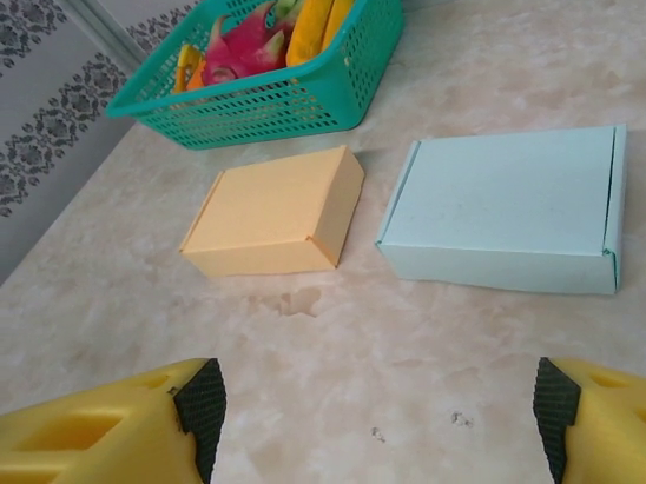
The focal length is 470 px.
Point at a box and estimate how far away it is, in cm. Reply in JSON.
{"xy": [512, 212], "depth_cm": 28.9}
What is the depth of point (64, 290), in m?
0.545
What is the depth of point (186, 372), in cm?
8.1
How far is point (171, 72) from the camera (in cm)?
62.6
